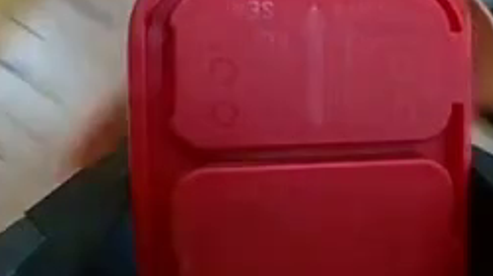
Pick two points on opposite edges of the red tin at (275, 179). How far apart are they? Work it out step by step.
Actual size ≈ 4.4 cm
Edges: (133, 179), (468, 179)
Apparent size = 468 − 133 = 335 px
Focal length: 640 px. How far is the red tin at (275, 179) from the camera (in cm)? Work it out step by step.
Depth = focal length × actual size ÷ apparent size = 640 × 4.4 ÷ 335 = 8.4 cm
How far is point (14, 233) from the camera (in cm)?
7.1
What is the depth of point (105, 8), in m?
0.330
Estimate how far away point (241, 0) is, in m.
0.080
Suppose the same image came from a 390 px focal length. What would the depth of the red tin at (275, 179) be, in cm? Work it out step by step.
Depth = focal length × actual size ÷ apparent size = 390 × 4.4 ÷ 335 = 5.1 cm
